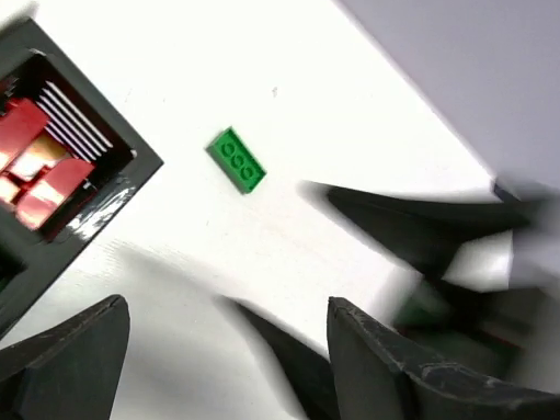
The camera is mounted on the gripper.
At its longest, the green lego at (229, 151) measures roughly 2.5 inches.
